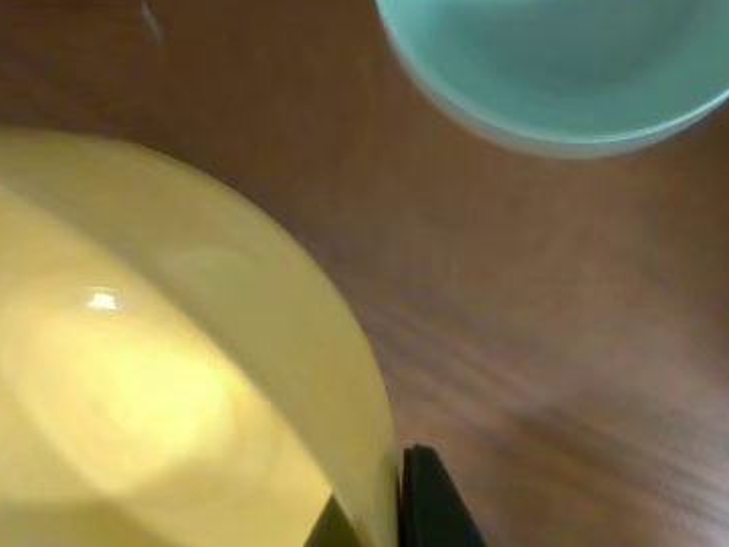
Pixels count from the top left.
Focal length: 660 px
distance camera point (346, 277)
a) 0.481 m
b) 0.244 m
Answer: b
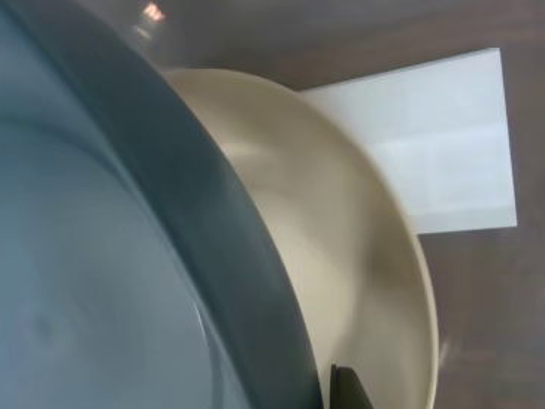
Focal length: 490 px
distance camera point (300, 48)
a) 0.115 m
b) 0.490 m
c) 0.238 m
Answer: c
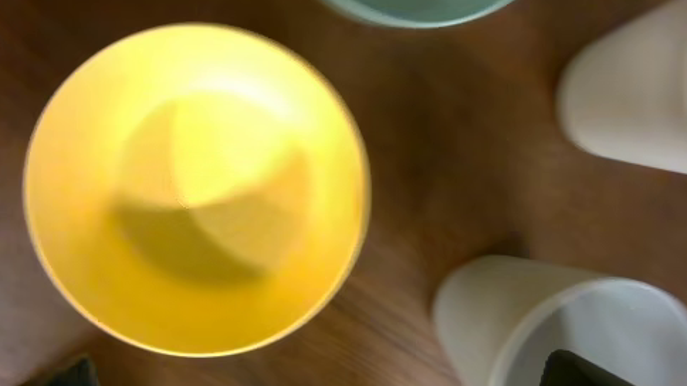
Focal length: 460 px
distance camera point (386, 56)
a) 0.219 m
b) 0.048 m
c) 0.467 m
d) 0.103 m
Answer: a
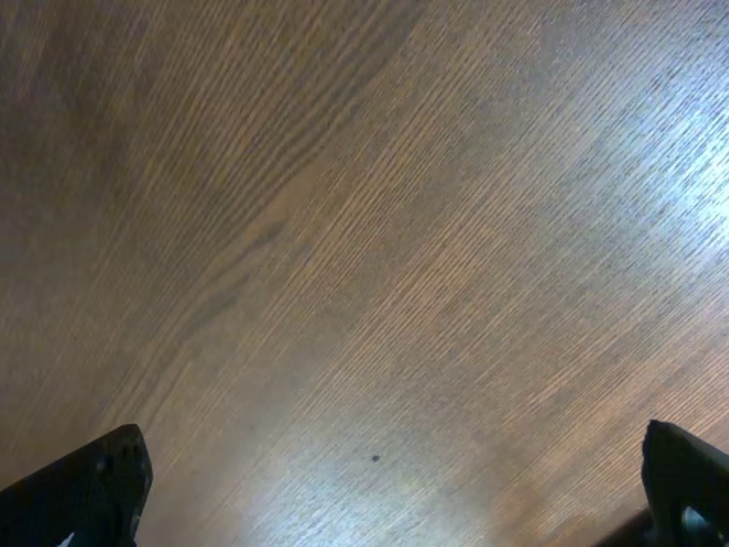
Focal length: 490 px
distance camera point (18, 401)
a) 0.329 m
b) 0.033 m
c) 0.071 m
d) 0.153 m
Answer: a
